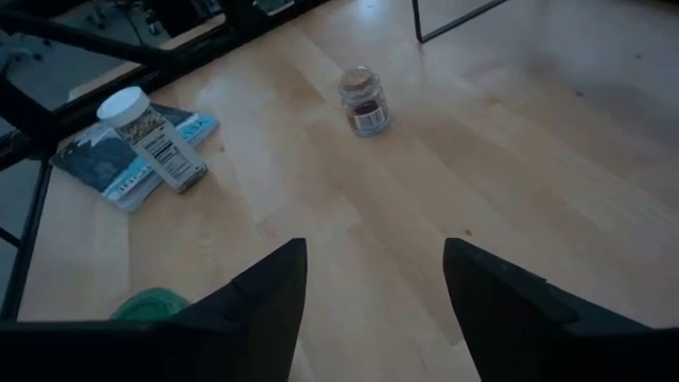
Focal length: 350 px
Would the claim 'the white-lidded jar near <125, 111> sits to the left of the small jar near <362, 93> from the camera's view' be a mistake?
No.
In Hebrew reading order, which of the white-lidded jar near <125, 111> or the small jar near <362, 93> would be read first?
The small jar.
